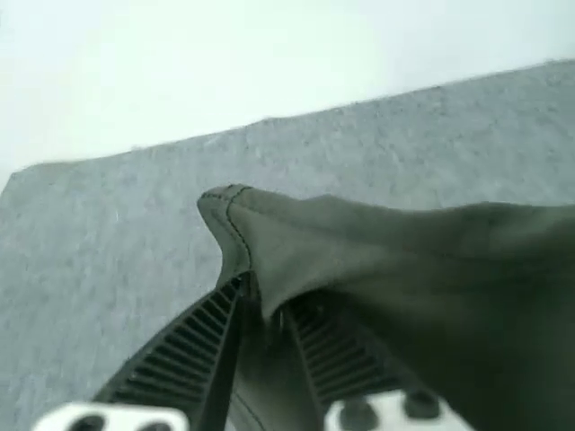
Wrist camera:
Question: Please report the distance between the lens and the surface at (437, 61). I need it in metres. Number only.
Answer: 0.452

Question: Tell me how far into the scene the surface at (194, 366) sits, measured from the camera. I need it in metres. Number only.
Answer: 0.092

Question: 0.2 m — is the surface at (452, 80) closer than that to the camera?
Answer: no

Question: Tell me the distance between the camera and the surface at (178, 233). I need it in metres. Number only.
Answer: 0.416

Question: Give me the depth of the surface at (113, 109). I need it in metres. Number only.
Answer: 0.499

